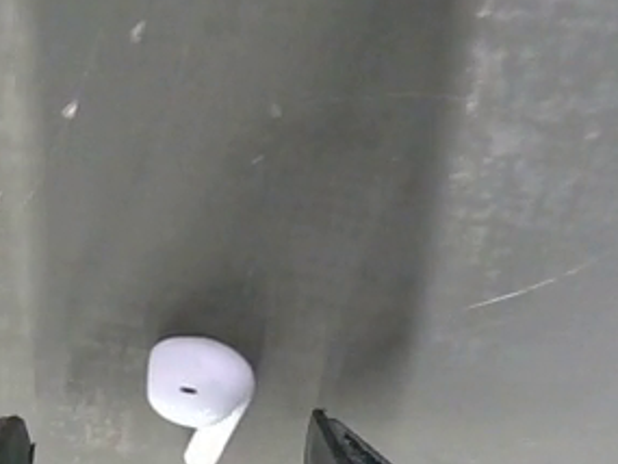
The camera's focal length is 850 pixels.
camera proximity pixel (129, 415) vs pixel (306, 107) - Pixel (306, 107).
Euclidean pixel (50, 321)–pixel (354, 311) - 5.3 cm.
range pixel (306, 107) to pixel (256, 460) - 7.2 cm.
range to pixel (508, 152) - 13.1 cm.
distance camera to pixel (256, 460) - 16.2 cm.
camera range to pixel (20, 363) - 14.9 cm.
